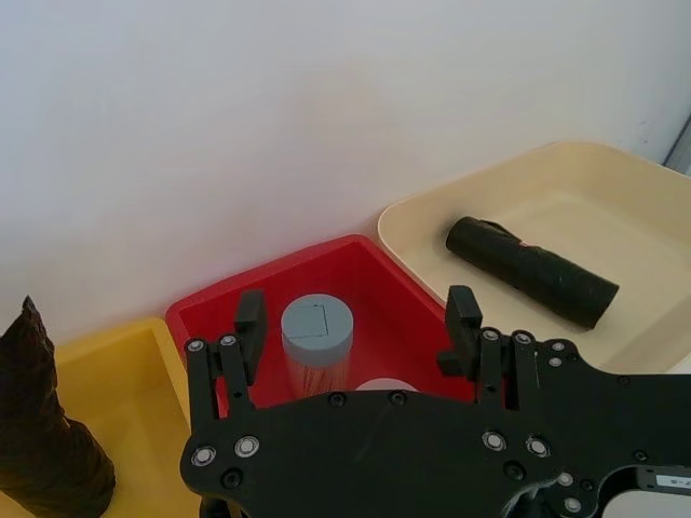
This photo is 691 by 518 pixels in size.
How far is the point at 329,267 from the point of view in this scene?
1.260 feet

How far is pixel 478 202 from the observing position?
489 millimetres

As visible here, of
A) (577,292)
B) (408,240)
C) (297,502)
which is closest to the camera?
(297,502)

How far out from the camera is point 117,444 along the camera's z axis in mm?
310

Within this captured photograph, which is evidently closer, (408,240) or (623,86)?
(408,240)

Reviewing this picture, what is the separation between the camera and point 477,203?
1.604 ft

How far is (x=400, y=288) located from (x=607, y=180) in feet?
1.16

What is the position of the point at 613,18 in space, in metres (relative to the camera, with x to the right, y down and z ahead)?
(0.280, -0.257, 0.441)

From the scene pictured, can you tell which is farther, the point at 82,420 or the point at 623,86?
the point at 623,86

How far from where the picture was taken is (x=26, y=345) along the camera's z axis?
19.4cm

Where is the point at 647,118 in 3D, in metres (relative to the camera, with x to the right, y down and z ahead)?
(0.441, -0.214, 0.618)

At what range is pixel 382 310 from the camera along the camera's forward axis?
1.265 ft

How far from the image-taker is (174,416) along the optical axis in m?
0.33

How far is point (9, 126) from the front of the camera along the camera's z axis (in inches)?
8.61

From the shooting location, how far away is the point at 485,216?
50.9 cm

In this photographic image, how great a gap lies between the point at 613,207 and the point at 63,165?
57.7cm

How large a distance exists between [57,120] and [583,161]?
0.55m

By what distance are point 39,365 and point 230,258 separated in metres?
0.16

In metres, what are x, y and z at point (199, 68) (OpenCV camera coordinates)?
(-0.088, -0.117, 0.253)

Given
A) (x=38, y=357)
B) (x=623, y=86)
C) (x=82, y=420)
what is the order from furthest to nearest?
(x=623, y=86), (x=82, y=420), (x=38, y=357)

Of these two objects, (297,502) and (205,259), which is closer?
(297,502)

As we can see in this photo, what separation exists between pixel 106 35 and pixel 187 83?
4.7 cm

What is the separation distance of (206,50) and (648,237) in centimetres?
51.9
